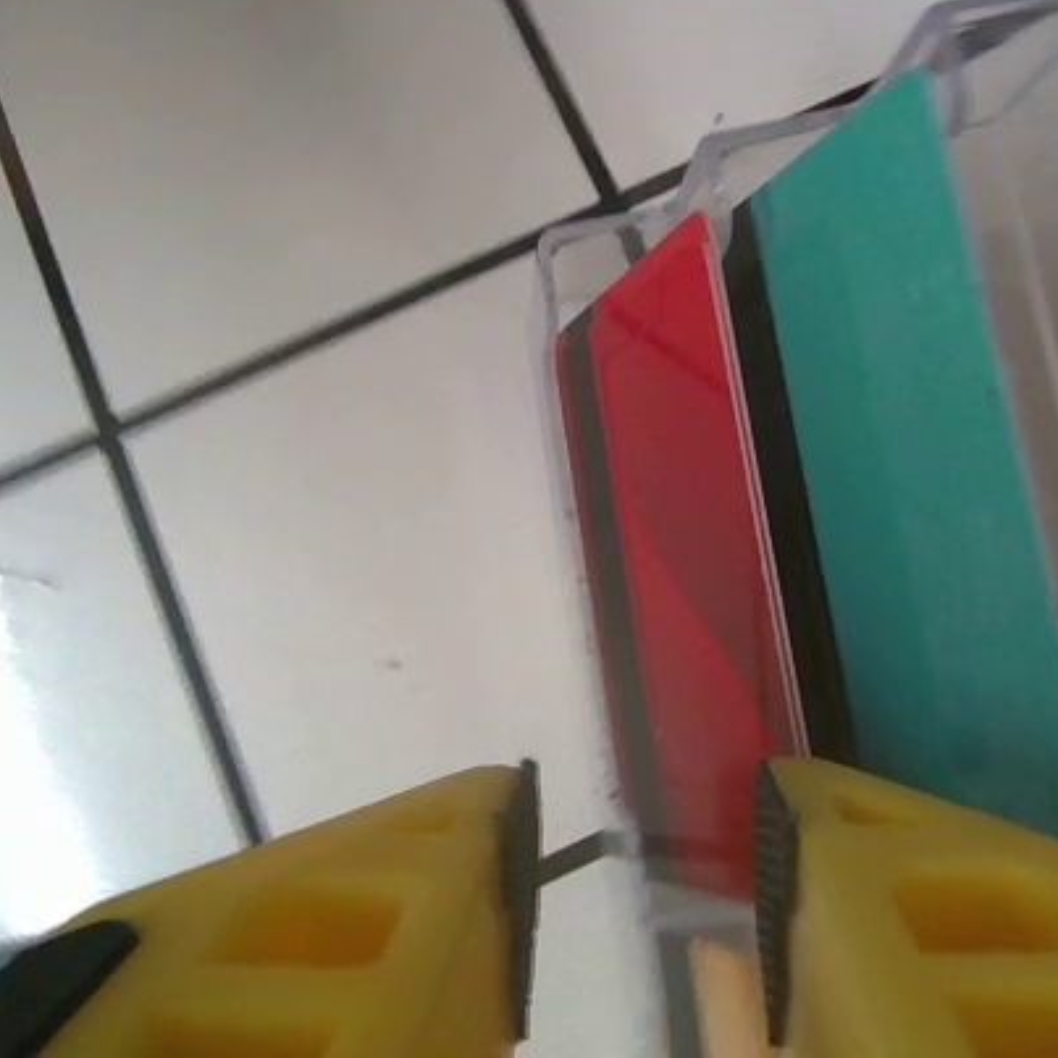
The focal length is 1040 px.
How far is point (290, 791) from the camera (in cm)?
17.1
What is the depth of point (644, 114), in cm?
19.3
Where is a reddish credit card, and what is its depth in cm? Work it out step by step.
Pixel: (686, 597)
Endpoints: (631, 271), (735, 893)
Span in the image = sqrt((735 - 631)^2 + (893 - 271)^2) = 631 px
Actual span: about 8.6 cm
Distance from the camera = focal length * actual span / span in the image = 1040 * 8.6 / 631 = 14.2 cm
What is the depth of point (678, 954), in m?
0.146
